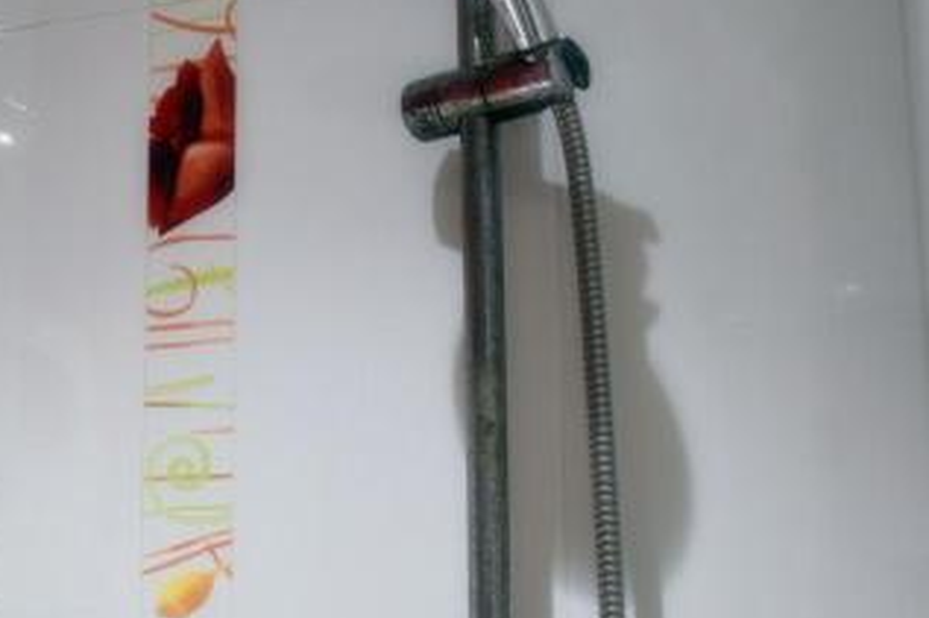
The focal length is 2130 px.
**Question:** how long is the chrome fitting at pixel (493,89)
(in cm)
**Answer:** Somewhere around 9.9 cm.

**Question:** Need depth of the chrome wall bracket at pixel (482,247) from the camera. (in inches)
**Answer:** The chrome wall bracket at pixel (482,247) sits about 44.2 in away.

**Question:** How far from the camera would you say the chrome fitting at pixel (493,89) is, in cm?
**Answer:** About 110.1 cm.

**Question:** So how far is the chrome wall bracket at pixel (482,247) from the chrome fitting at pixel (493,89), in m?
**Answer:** Estimated: 0.083 m.

